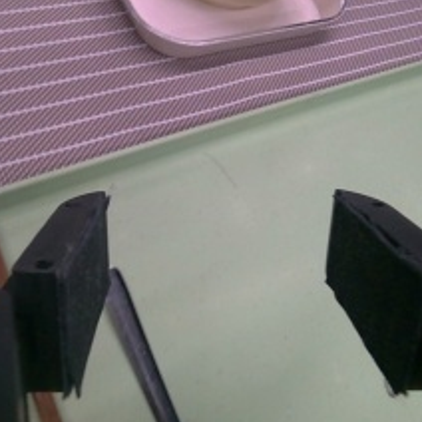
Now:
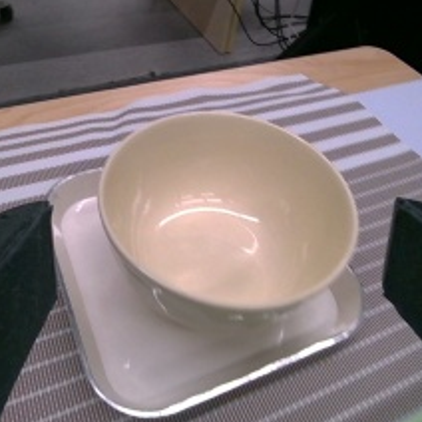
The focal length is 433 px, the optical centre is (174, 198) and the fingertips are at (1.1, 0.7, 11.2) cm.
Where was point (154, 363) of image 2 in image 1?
[179, 13]
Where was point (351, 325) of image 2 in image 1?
[333, 14]
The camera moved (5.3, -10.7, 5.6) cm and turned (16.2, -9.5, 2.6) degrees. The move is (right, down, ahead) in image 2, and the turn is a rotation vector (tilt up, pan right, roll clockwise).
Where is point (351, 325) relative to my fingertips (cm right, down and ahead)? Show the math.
Match in image 1: (333, 14)
Lens distortion: small
With the camera's turn undone = (333, 14) rotated by (-16.2, 9.5, -2.6) degrees = (398, 130)
Parallax in y = 130 − 325 = -195 px
Pixels from centre = 130 − 198 = -68 px
Depth = (focal length × move down − pixels from centre × move ahead) / parallax = (433 × (-10.7) − (-68) × 5.6) / (-195) = (-4633.1 − (-380.8)) / (-195) = -4252.3 / (-195) = 21.8 cm
Right of the camera = (x − centre x) × depth / focal length = (351 − 174) × 21.8 / 433 = 8.9 cm
Down from the camera = (y − centre y) × depth / focal length = (325 − 198) × 21.8 / 433 = 6.4 cm
Offset = (right, down, depth) − fingertips = (8.9, 6.4, 21.8) − (1.1, 0.7, 11.2) = (7.8, 5.7, 10.6) cm
Is that point where the fingertips would close? no
